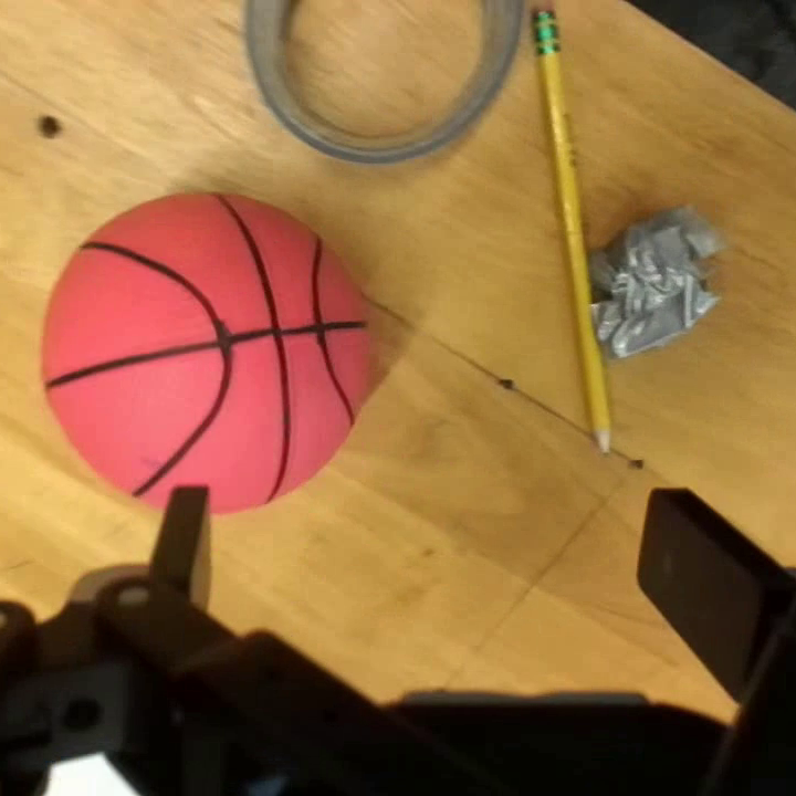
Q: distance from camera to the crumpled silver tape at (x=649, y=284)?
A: 31.0 centimetres
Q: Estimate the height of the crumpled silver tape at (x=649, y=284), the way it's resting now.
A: 2.8 centimetres
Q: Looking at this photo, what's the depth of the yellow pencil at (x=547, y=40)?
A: 29.8 centimetres
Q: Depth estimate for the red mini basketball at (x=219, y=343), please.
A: 25.1 centimetres
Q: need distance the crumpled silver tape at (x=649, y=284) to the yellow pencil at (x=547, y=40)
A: 9.9 centimetres
